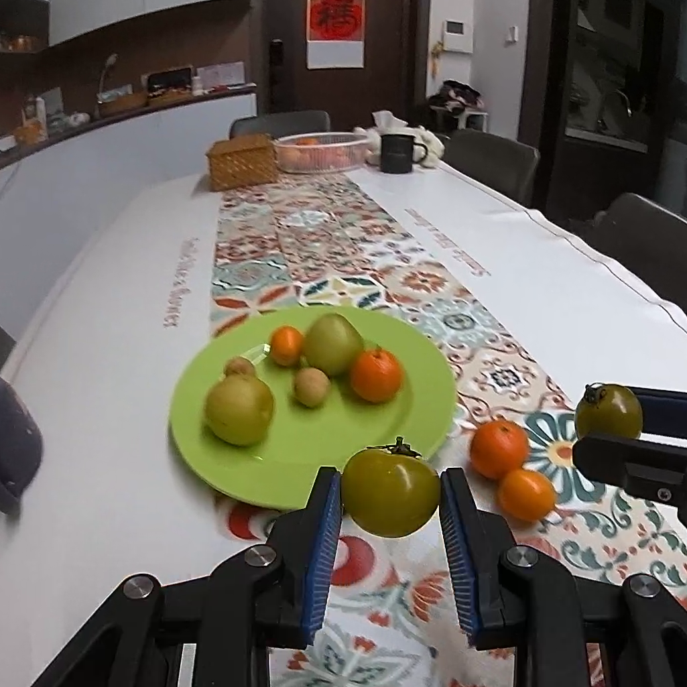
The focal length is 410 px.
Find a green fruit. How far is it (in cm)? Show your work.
Position in the image: (333, 344)
Edge pixels: (315, 367), (349, 321)
Size in pixels = sqrt((349 - 315)^2 + (367 - 321)^2) = 57 px
Real size: about 4.4 cm
Distance = focal length * real size / size in pixels = 410 * 4.4 / 57 = 31.6 cm
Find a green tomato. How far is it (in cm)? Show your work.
Position in the image: (390, 494)
Edge pixels: (356, 454), (421, 527)
Size in pixels = sqrt((421 - 356)^2 + (527 - 454)^2) = 98 px
Real size: about 2.9 cm
Distance = focal length * real size / size in pixels = 410 * 2.9 / 98 = 12.1 cm
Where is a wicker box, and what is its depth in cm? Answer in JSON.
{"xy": [242, 163], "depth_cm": 80.4}
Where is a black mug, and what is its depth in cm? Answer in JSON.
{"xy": [399, 153], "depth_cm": 88.6}
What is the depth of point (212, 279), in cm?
48.3
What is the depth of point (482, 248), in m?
0.573
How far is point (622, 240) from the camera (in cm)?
56.8
